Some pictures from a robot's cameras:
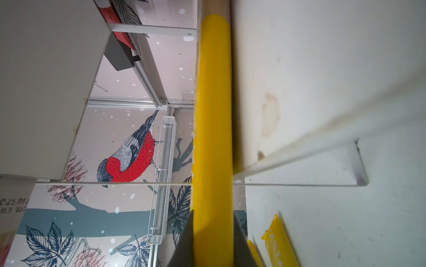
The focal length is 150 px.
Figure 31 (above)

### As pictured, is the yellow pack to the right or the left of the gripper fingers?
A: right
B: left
A: right

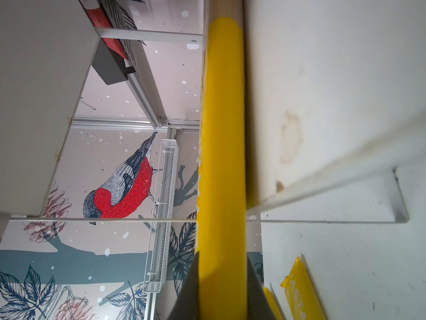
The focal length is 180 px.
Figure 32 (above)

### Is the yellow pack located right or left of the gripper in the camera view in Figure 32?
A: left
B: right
B: right

